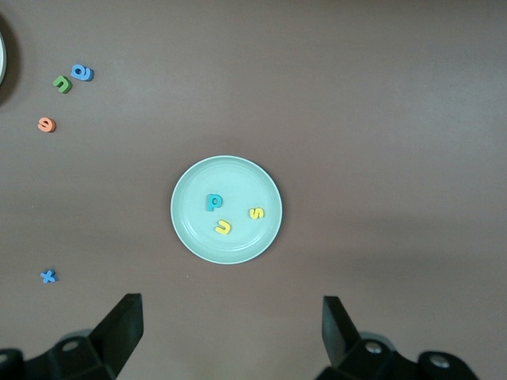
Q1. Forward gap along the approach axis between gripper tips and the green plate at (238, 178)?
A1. About 39.8 cm.

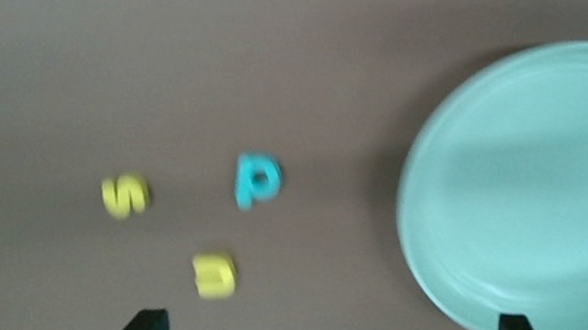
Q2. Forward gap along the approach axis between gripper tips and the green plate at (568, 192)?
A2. About 18.3 cm.

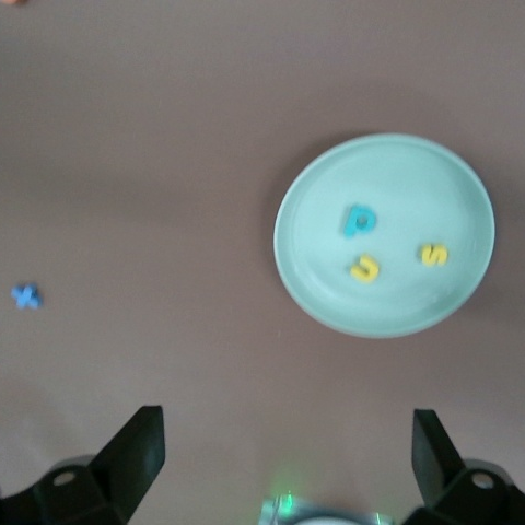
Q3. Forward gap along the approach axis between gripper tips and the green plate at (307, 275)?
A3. About 26.0 cm.

